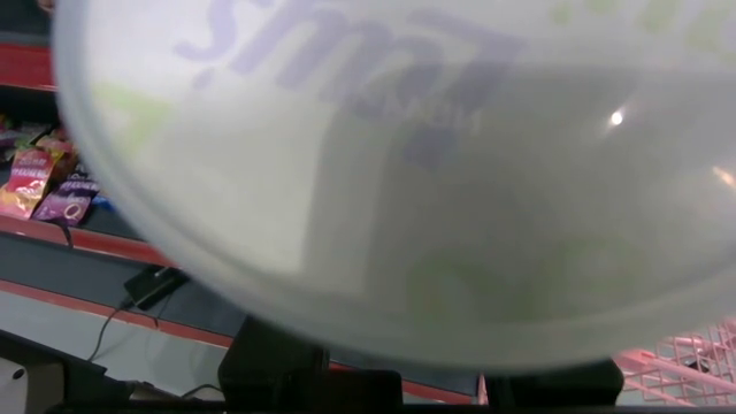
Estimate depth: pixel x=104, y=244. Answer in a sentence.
Along the camera's viewing axis, pixel x=104, y=244 is 29.1 in out.
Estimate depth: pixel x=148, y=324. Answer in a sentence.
Along the camera's viewing axis, pixel x=148, y=324 is 42.0 in out.
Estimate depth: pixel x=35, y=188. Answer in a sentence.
Along the camera's viewing axis, pixel x=35, y=188 is 31.4 in out.
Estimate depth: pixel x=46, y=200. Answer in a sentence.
Along the camera's viewing axis, pixel x=46, y=200 is 30.7 in out.
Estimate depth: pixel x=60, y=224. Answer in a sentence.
Along the camera's viewing axis, pixel x=60, y=224 is 29.6 in out.
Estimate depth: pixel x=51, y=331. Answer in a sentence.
Along the camera's viewing axis, pixel x=51, y=331 is 44.0 in out.
